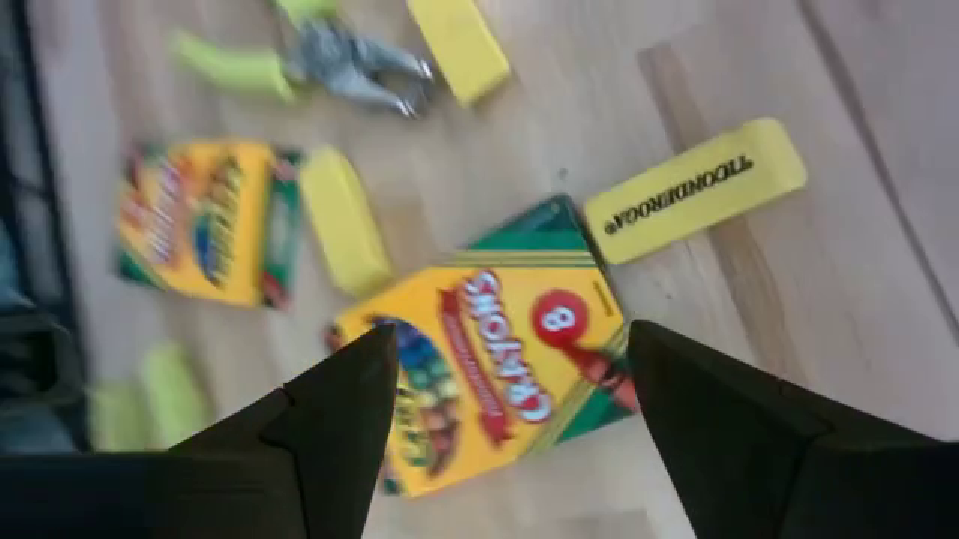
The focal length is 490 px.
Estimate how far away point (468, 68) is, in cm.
16.7
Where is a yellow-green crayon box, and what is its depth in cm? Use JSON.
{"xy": [466, 373], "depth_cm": 16.1}
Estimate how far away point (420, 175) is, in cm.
18.5
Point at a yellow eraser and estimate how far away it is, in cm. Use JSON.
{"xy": [697, 189], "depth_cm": 13.5}
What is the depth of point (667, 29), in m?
0.150
